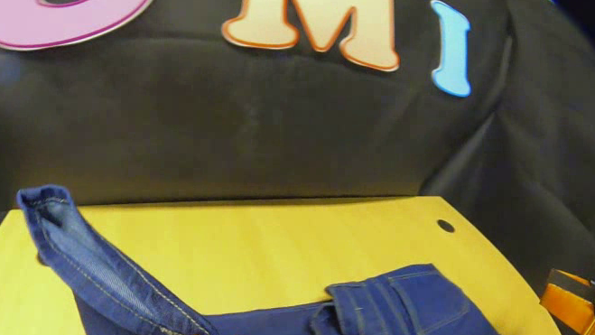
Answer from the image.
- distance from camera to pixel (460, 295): 36.5 cm.
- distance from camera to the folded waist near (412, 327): 30.0 cm.
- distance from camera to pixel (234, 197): 52.6 cm.
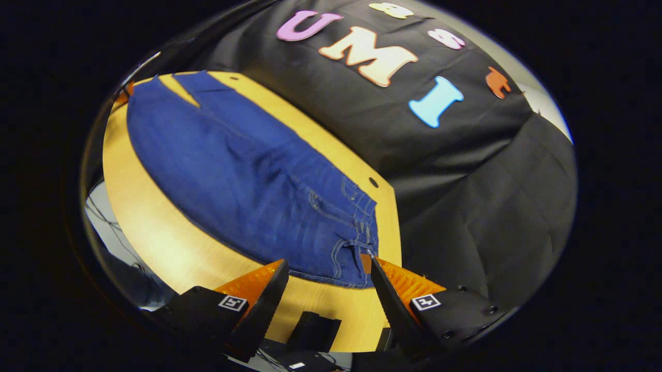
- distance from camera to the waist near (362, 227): 40.9 cm.
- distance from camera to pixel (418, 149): 66.4 cm.
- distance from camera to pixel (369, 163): 78.5 cm.
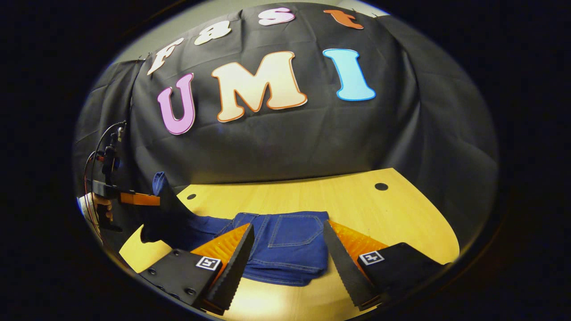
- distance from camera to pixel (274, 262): 21.8 cm.
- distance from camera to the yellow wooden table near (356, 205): 40.5 cm.
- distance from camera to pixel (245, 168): 63.6 cm.
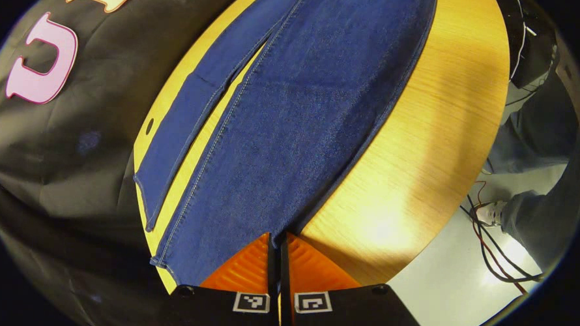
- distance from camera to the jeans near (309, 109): 16.7 cm.
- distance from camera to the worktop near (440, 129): 10.6 cm.
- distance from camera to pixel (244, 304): 6.4 cm.
